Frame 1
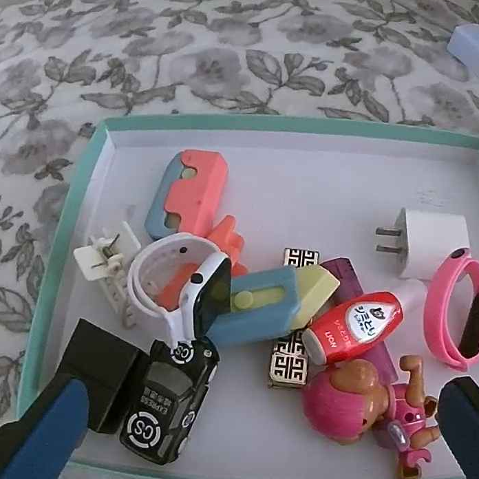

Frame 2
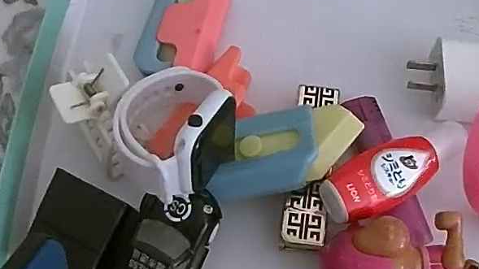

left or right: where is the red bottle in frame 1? Right.
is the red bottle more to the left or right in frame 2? Right.
